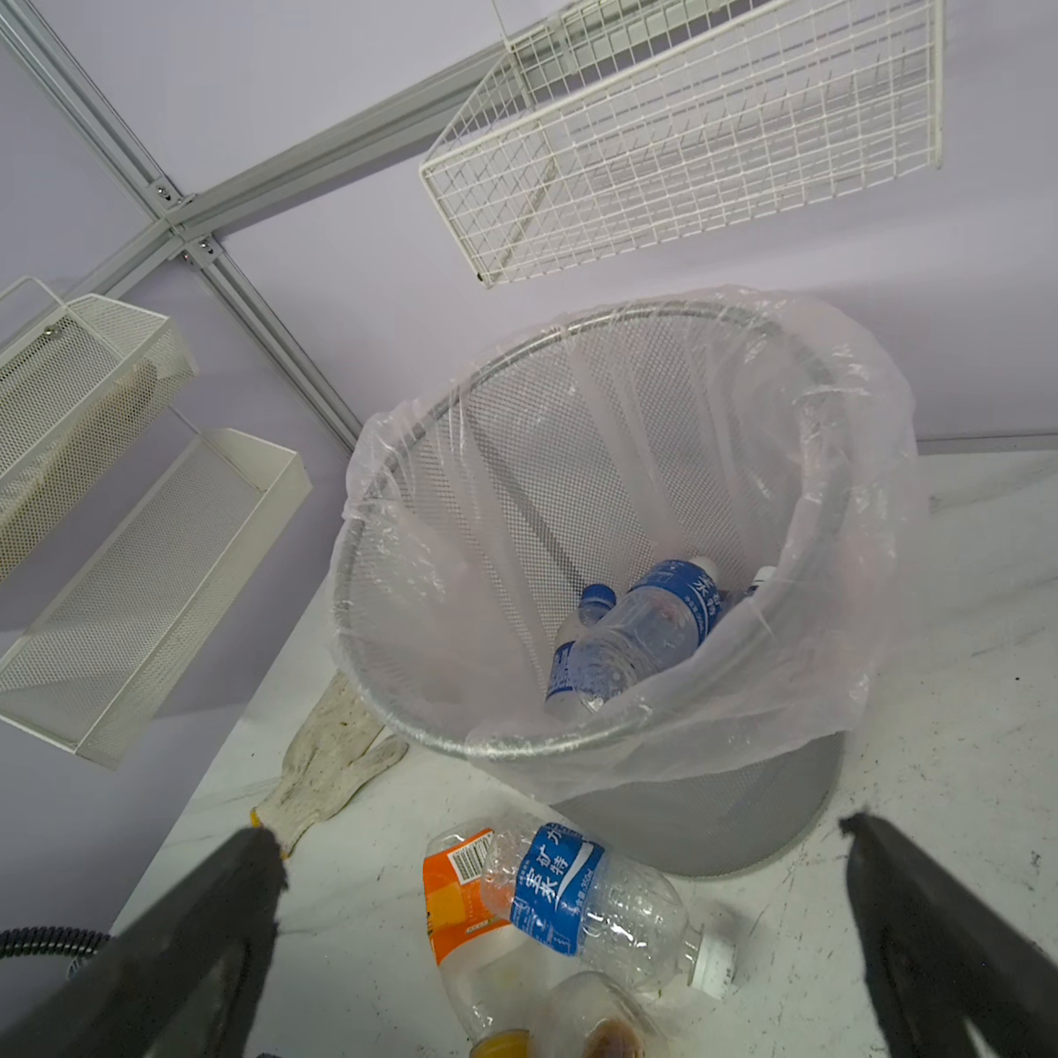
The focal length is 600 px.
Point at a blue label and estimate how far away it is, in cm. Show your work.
Position in the image: (555, 872)
Edge pixels: (517, 877), (585, 895)
Apparent size = √((585 - 517)² + (895 - 877)²) = 70 px
Real size ≈ 4.5 cm
Distance from the camera = focal length · real size / apparent size = 600 · 4.5 / 70 = 38.6 cm
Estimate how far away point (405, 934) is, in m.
0.47
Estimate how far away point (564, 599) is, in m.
0.49
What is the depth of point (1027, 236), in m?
0.42
